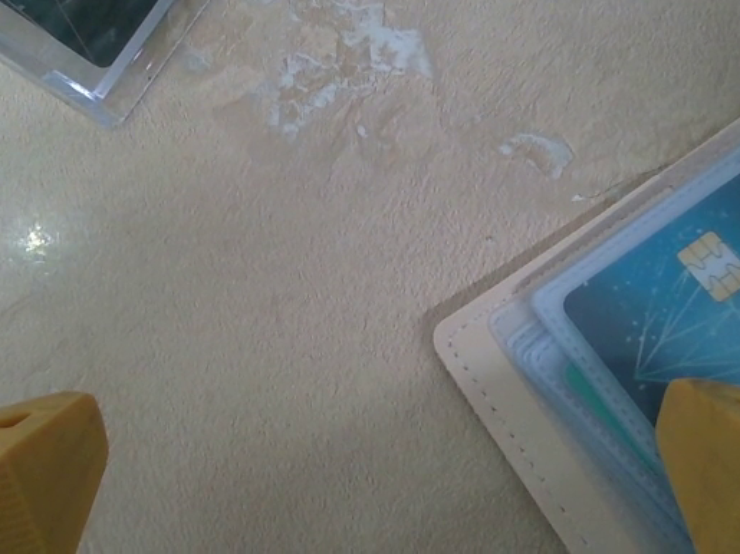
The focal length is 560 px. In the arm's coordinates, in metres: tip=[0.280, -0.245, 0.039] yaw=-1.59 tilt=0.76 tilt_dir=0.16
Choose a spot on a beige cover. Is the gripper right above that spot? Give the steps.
Beige cover: at (585, 510)
Where the gripper would land: (394, 403)
Gap right in the picture ≈ 0.036 m
Gap up in the picture ≈ -0.018 m
Picture right, in the arm's axes = (cos(yaw), sin(yaw)) = (cos(-1.59), sin(-1.59)) = (-0.019, -1.000)
Picture up, in the arm's axes = (-sin(yaw), cos(yaw)) = (1.000, -0.019)
Move = gap right · picture right + gap up · picture up = 0.036 · (-0.019, -1.000) + (-0.018) · (1.000, -0.019) = (-0.019, -0.036) m
New position = tip + move = (0.280, -0.245) + (-0.019, -0.036) = (0.261, -0.281) m
Distance to move = √((-0.019)² + (-0.036)²) = 0.041 m
Lined up (within 0.02 m)? 0.041 ≥ 0.02, so no
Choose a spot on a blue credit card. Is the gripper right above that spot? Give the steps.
Blue credit card: at (726, 296)
Where the gripper would land: (394, 403)
Gap right in the picture ≈ 0.062 m
Gap up in the picture ≈ 0.019 m
Picture right, in the arm's axes = (cos(yaw), sin(yaw)) = (cos(-1.59), sin(-1.59)) = (-0.019, -1.000)
Picture up, in the arm's axes = (-sin(yaw), cos(yaw)) = (1.000, -0.019)
Move = gap right · picture right + gap up · picture up = 0.062 · (-0.019, -1.000) + 0.019 · (1.000, -0.019) = (0.018, -0.062) m
New position = tip + move = (0.280, -0.245) + (0.018, -0.062) = (0.298, -0.307) m
Distance to move = √(0.018² + (-0.062)²) = 0.065 m
Lined up (within 0.02 m)? 0.065 ≥ 0.02, so no
